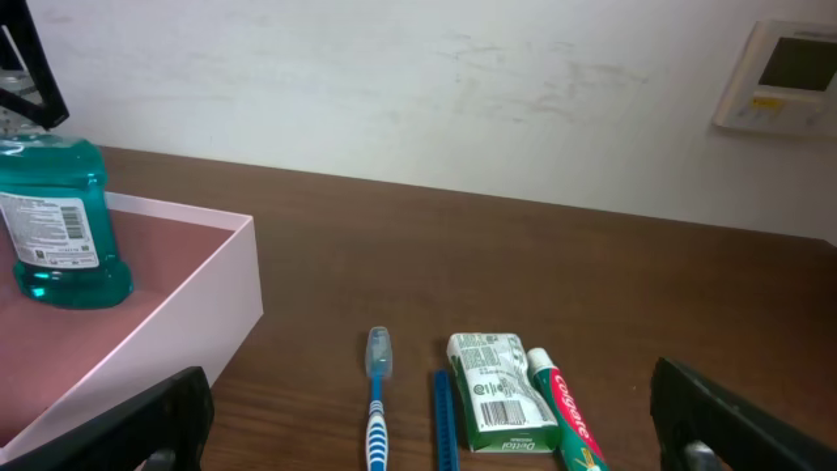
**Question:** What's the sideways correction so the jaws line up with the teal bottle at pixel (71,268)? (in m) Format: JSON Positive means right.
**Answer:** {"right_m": -0.257}

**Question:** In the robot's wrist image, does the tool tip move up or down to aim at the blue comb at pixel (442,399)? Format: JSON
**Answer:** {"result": "down"}

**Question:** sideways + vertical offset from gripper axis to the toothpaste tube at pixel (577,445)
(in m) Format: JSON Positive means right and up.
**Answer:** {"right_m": 0.098, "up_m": -0.151}

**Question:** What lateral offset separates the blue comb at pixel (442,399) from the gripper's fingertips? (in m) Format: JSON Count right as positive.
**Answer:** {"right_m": 0.018}

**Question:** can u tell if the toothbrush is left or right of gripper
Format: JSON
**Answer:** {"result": "left"}

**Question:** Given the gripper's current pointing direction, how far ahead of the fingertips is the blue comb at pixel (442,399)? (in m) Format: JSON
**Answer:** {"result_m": 0.144}

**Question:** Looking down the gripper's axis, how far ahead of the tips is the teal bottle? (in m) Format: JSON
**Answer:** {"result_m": 0.200}

